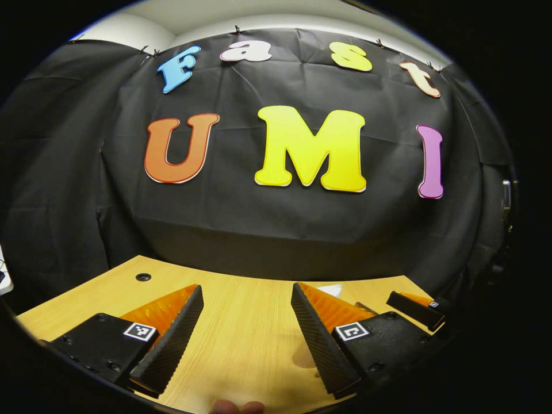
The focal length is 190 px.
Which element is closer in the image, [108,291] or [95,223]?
[108,291]

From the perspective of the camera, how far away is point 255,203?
0.535 meters

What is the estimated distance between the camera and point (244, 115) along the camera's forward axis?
0.530 m

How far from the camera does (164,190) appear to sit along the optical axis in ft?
1.710

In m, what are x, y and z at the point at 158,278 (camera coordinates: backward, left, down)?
(-0.427, 0.342, 0.241)

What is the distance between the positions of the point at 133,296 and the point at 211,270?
274mm

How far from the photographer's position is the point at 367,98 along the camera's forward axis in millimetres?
528

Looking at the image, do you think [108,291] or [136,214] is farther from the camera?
[136,214]

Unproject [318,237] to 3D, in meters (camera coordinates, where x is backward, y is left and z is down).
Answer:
(-0.539, -0.131, 0.102)

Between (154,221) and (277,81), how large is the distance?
713 millimetres

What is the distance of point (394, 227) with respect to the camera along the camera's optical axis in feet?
1.749

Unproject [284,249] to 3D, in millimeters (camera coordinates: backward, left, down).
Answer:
(-536, -27, 144)

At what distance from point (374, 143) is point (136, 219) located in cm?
87.9

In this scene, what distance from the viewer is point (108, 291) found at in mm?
277

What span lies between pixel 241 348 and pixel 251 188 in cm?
46.6

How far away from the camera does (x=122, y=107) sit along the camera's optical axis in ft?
1.497

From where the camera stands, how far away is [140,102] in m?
0.489

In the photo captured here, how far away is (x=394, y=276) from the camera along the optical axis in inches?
21.72

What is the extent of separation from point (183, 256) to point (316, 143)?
1.946ft

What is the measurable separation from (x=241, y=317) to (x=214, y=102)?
74.2cm
